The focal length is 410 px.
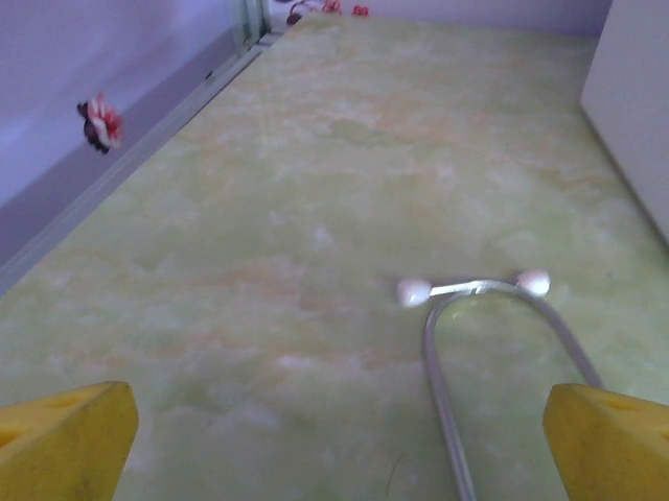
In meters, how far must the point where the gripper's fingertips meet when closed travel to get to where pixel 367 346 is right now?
0.076

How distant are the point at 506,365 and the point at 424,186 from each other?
114mm

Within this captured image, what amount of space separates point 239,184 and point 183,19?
241 mm

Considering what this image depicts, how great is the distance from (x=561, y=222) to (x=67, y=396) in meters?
0.221

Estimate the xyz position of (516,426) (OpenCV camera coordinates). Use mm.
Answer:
(65, 63, 145)

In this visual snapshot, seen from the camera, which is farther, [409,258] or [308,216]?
[308,216]

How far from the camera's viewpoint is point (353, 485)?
13.5 centimetres

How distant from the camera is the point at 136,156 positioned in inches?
11.82

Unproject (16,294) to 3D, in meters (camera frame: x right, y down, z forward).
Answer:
(-0.153, 0.021, 0.195)

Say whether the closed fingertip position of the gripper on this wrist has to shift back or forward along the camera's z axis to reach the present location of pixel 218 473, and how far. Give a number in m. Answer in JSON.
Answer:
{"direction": "forward", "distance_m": 0.044}

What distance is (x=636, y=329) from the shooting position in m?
0.170

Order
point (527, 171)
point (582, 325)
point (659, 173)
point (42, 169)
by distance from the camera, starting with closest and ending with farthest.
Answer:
point (582, 325) < point (659, 173) < point (527, 171) < point (42, 169)

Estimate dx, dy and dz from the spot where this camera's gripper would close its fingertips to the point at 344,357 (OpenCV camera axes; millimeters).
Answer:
(3, 14, 71)

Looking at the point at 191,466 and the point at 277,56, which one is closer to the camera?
the point at 191,466

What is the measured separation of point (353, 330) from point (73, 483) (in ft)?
0.379

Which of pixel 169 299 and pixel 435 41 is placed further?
pixel 435 41

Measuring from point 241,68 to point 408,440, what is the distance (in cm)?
36.1

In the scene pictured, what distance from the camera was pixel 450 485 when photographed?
0.133m

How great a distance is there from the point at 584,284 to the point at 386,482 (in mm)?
126

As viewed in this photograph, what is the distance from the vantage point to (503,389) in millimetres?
155

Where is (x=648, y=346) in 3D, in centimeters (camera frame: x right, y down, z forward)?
(12.7, 3.9, 16.4)

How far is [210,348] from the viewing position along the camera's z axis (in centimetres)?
17.2

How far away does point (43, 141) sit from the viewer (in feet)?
0.919

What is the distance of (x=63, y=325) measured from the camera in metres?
0.182

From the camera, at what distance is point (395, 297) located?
0.608 ft

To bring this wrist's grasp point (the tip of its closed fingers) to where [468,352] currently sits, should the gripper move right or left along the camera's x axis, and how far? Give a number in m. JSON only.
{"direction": "right", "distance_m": 0.053}

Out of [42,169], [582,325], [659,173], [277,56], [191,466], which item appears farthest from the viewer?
[277,56]
